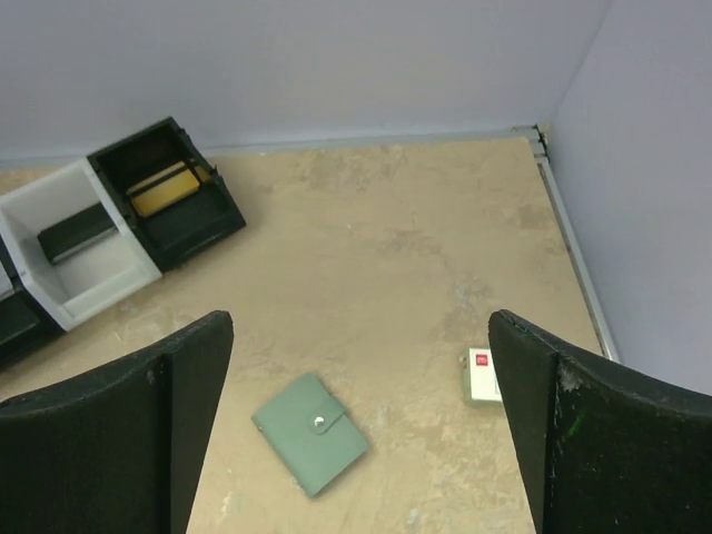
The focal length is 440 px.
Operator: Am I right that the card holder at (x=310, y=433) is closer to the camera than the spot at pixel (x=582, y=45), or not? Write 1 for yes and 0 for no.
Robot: 1
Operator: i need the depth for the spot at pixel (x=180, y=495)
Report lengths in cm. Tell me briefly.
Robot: Depth: 10.8 centimetres.
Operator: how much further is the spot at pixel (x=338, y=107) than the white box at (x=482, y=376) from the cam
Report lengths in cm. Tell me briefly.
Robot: 15.9 centimetres more distance.
